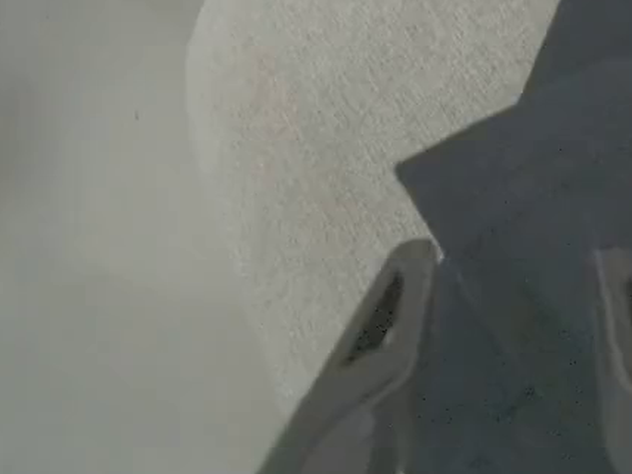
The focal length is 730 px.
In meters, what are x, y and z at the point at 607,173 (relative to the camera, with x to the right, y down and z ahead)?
(0.067, -0.014, 0.158)

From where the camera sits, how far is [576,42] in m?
0.198

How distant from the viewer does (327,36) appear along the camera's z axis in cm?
29.2

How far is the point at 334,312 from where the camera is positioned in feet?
0.784

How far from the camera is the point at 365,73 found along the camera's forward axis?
26.8 centimetres

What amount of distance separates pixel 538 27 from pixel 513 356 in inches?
4.42

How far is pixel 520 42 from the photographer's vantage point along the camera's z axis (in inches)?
8.65

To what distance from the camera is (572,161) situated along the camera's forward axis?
0.537 feet

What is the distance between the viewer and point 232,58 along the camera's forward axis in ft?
1.103

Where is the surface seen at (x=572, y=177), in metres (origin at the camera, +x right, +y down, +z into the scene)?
(0.060, -0.014, 0.163)

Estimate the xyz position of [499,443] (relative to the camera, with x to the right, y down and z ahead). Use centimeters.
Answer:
(4.1, 4.6, 15.9)

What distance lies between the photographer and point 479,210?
175mm

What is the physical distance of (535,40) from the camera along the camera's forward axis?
216mm
